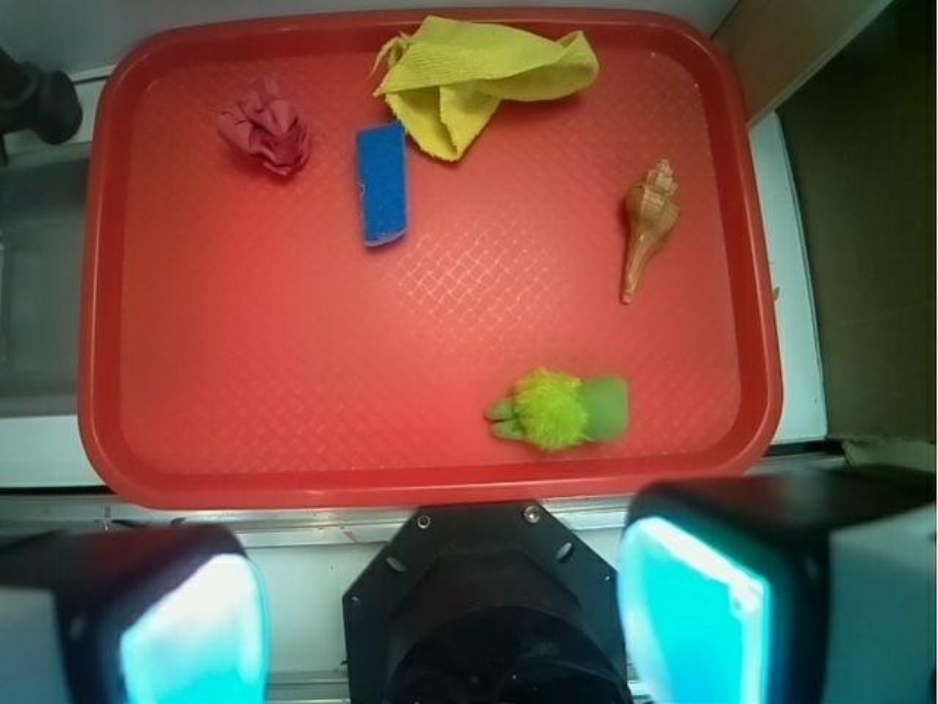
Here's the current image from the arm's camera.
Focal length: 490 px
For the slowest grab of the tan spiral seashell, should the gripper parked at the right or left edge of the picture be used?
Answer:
left
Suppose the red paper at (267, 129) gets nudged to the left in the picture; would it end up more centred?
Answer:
no
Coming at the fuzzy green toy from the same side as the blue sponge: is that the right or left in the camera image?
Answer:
left
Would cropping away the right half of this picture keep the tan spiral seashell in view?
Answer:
no
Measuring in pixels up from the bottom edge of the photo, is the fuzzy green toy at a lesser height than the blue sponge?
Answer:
yes
